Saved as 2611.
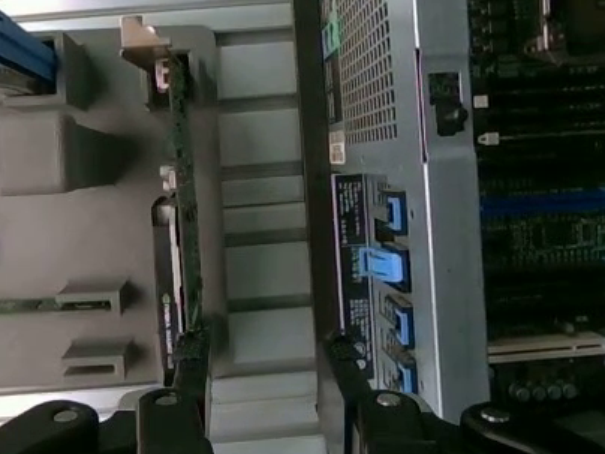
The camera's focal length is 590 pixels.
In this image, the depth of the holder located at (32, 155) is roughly 19.5 centimetres.
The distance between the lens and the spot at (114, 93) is 33.0 centimetres.
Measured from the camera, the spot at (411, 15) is 18.6 centimetres away.
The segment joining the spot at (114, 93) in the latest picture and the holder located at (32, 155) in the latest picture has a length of 14.7 centimetres.
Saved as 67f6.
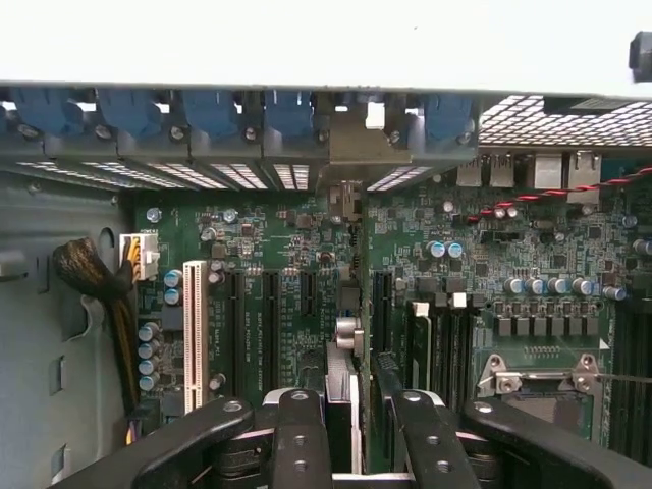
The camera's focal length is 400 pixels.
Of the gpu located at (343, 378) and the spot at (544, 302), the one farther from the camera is the spot at (544, 302).
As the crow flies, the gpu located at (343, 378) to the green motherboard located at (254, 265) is 10.9 centimetres.
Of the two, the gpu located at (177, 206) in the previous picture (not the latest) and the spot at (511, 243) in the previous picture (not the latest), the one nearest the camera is the gpu located at (177, 206) in the previous picture (not the latest).
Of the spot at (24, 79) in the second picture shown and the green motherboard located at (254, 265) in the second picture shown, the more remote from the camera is the green motherboard located at (254, 265) in the second picture shown.
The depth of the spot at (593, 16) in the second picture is 7.3 centimetres.
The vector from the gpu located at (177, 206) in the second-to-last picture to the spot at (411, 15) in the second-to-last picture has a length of 13.4 centimetres.
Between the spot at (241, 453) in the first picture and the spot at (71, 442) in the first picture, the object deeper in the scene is the spot at (241, 453) in the first picture.
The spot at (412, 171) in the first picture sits 20.0 centimetres from the camera.
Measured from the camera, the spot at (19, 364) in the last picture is 14.1 centimetres away.
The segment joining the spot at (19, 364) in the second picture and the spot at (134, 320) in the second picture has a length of 7.3 centimetres.
